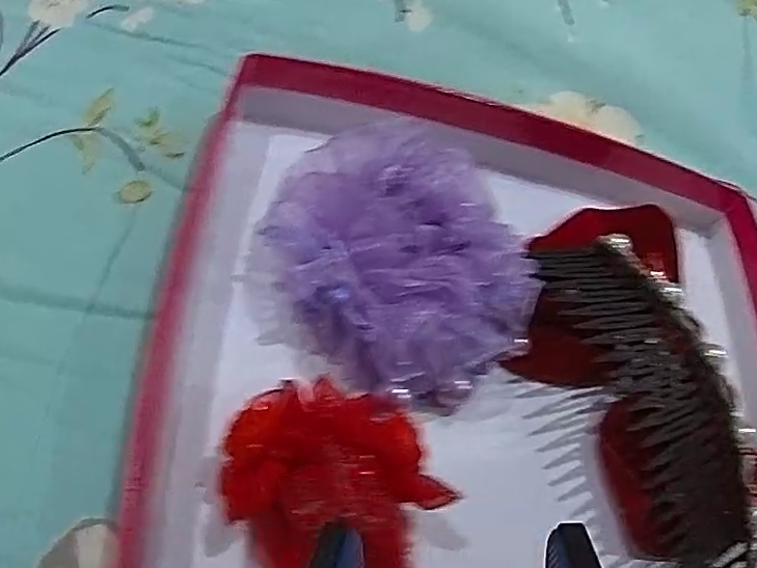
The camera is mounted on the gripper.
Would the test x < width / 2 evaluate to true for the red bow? no
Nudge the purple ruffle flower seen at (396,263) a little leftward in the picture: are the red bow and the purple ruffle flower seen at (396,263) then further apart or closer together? further apart
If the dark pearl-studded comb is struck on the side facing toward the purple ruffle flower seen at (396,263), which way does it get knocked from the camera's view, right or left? right
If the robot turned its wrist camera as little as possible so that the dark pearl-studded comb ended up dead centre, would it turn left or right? right
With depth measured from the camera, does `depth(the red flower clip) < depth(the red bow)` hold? yes
